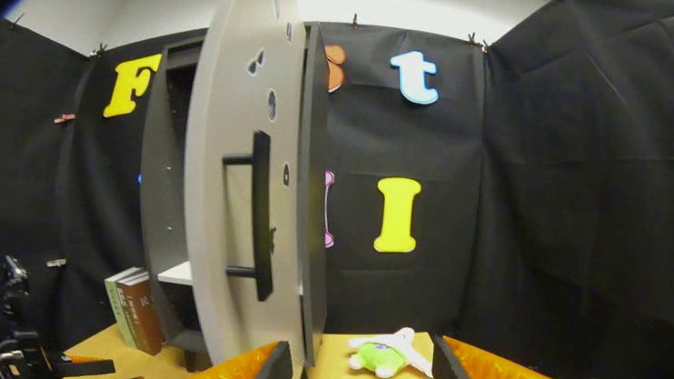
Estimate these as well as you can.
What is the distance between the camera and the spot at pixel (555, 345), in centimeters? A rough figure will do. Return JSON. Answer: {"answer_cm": 20}
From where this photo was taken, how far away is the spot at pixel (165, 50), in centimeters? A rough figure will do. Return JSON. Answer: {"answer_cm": 21}
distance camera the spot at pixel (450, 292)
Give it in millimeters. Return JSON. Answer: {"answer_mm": 378}
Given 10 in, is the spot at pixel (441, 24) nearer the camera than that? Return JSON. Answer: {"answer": false}
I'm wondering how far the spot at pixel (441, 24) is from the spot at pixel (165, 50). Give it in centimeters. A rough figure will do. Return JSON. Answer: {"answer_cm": 41}
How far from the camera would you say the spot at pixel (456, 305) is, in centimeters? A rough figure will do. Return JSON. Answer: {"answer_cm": 38}
